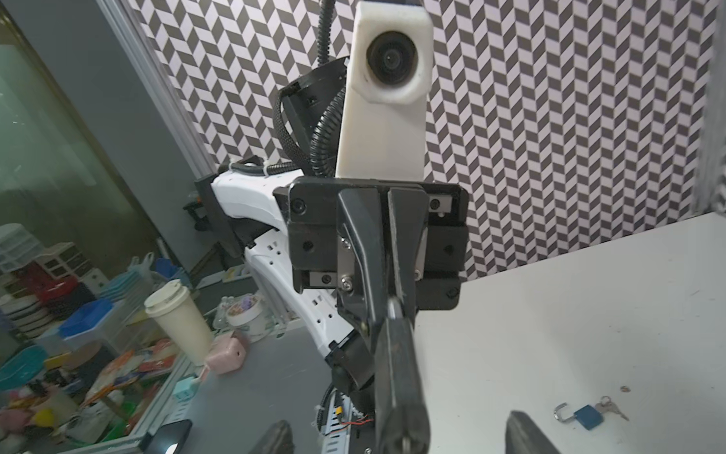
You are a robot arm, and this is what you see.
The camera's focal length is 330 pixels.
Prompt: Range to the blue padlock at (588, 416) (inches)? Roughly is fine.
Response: Somewhere near 15 in.

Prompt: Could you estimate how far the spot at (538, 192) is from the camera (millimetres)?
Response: Roughly 705 mm.

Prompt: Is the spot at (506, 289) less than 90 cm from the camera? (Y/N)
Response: Y.

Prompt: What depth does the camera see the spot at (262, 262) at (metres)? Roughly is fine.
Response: 0.49 m from the camera.

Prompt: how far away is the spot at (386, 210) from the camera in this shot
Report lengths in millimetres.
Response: The depth is 153 mm.

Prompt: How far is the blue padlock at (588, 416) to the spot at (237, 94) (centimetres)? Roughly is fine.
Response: Close to 77 cm.

